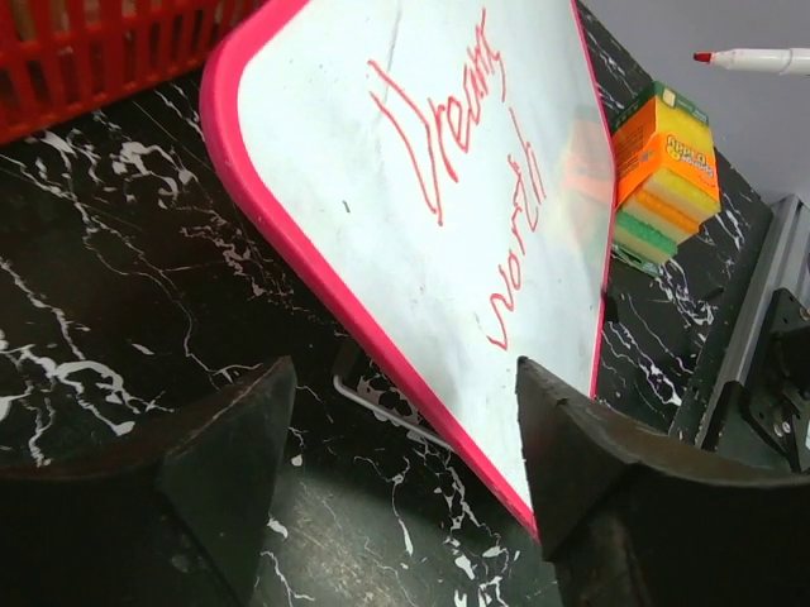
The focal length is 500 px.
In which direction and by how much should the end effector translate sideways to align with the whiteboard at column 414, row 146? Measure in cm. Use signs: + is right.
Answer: +0.4
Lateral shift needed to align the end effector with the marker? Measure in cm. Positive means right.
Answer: +14.4
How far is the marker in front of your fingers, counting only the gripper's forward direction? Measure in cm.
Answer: 13.1
